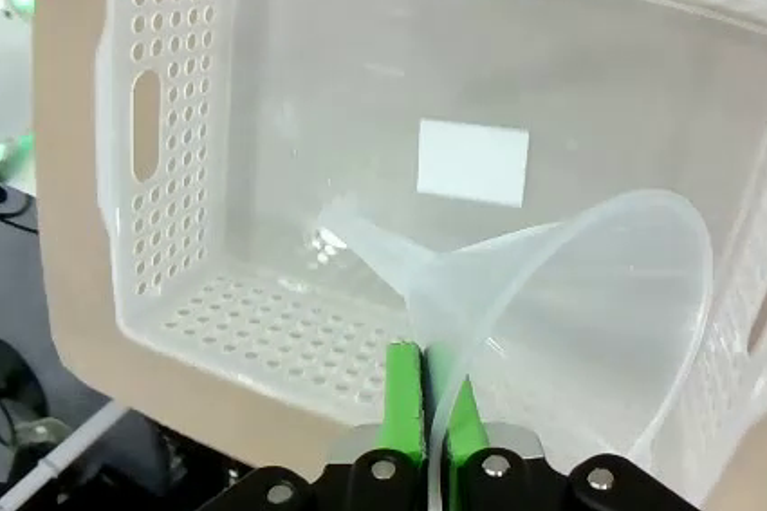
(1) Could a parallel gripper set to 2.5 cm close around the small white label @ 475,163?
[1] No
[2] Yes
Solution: 1
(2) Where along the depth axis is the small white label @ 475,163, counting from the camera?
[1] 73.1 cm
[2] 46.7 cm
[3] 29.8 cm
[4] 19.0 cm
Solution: 3
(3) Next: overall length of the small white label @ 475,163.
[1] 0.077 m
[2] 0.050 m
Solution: 2
